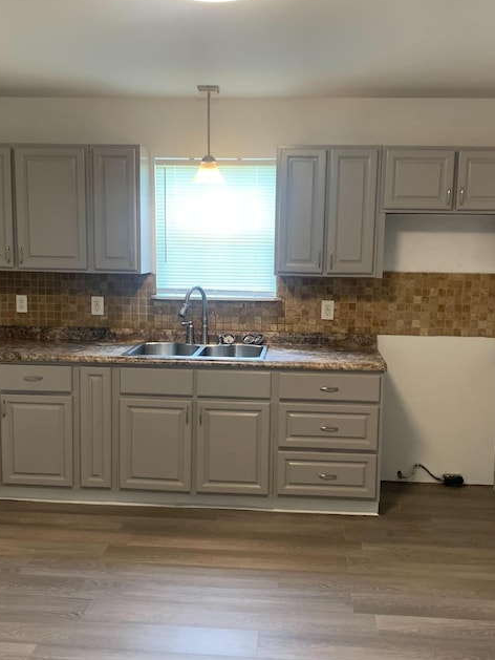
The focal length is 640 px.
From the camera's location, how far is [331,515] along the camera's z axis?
3.65 meters

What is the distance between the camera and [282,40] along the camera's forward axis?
2.82 meters

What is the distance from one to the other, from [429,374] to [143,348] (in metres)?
1.82

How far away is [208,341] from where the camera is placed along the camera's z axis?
412cm

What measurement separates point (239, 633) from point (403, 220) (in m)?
2.60

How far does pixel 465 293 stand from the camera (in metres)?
4.04

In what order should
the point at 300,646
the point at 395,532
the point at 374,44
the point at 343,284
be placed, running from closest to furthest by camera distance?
the point at 300,646
the point at 374,44
the point at 395,532
the point at 343,284

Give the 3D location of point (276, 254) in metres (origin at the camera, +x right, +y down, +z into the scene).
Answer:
(0.17, -0.45, 3.85)

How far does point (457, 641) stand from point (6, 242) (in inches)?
126

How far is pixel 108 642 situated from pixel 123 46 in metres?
2.54

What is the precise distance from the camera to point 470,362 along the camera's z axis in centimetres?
406

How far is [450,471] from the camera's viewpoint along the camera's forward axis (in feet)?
13.6

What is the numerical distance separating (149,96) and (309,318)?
5.60ft

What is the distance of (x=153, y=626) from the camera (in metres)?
2.55

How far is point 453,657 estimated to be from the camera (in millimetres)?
2372

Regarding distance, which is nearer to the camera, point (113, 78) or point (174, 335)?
point (113, 78)

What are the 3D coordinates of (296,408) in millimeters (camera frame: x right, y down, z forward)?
(273, 440, 3585)

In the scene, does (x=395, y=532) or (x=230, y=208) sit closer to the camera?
(x=395, y=532)

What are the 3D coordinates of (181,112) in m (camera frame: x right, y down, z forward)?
(-0.41, -1.37, 4.09)

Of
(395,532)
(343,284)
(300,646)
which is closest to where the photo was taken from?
(300,646)

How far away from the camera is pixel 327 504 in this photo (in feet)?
12.1

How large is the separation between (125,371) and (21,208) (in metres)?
1.20

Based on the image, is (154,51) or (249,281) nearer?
(154,51)
